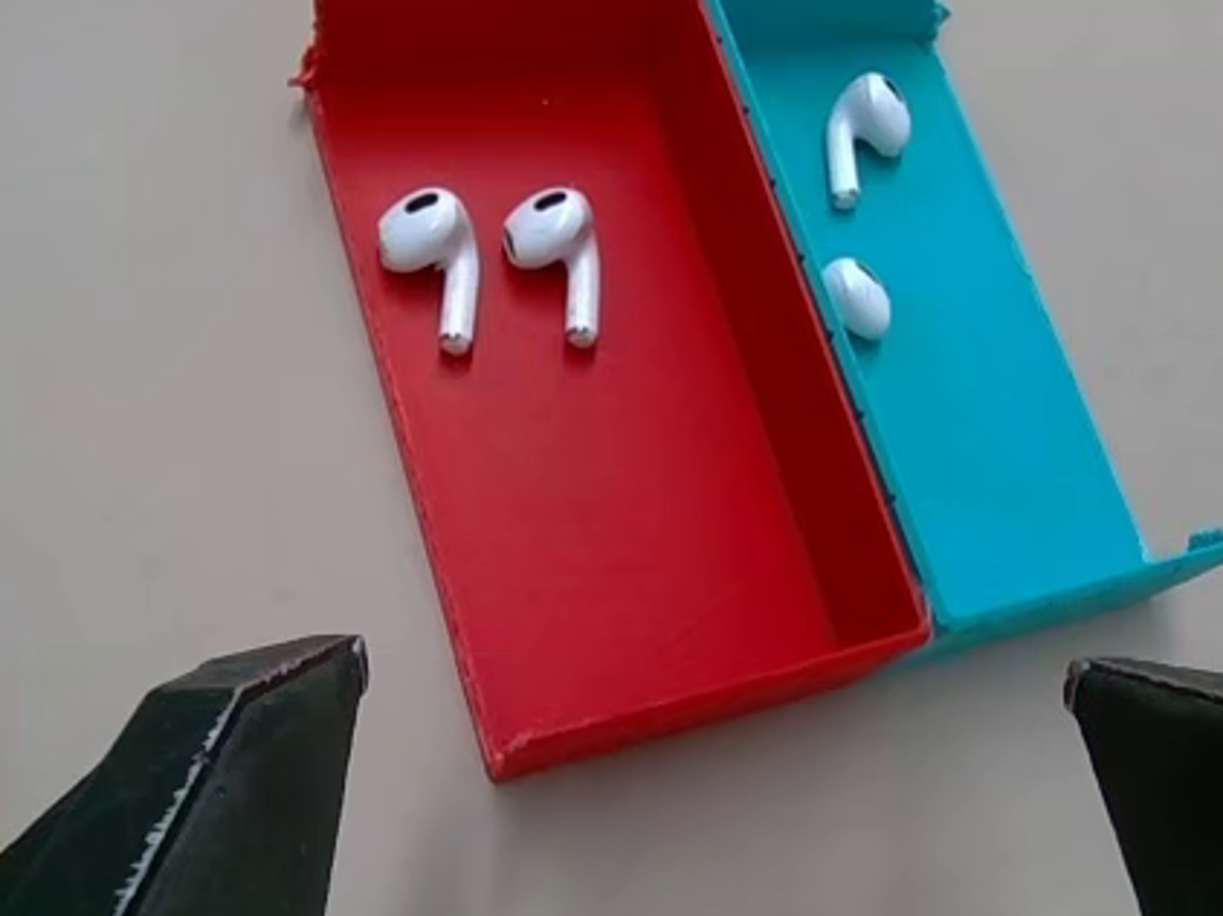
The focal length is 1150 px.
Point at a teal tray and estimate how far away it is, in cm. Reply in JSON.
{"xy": [943, 265], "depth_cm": 25.1}
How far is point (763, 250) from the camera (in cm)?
21.4
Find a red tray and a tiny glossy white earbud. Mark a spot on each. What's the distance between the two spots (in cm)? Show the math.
Red tray: pixel (668, 552), depth: about 22.0 cm
Tiny glossy white earbud: pixel (873, 111), depth: about 24.5 cm
Difference in the image plane: about 10.6 cm
Depth difference = 24.5 - 22.0 = 2.5 cm
Straight-line distance = sqrt(difference in the image plane^2 + depth difference^2) = sqrt(10.6^2 + 2.5^2) = 10.9 cm
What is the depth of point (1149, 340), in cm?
26.5
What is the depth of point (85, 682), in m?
0.188
